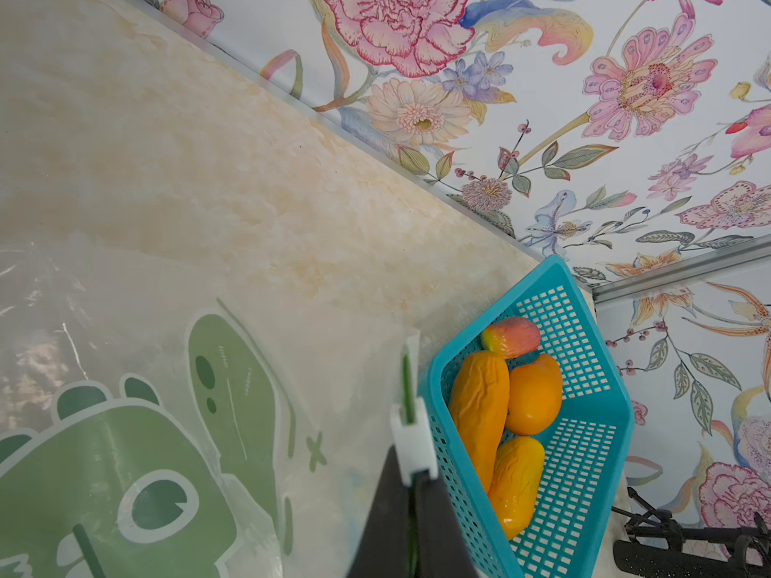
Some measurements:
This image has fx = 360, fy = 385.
> If a marble started at the mango located at (510,337) and rolled straight toward the right edge of the photo, would it cross the photo's centre line?
no
> The limp bag located at (149,434) lands on which side, right or left, if the image is flipped top-to-bottom?
left
> Which half, bottom or top, does the mango located at (510,337) occupy after the frame is given a three-quarter turn clockwise?
top
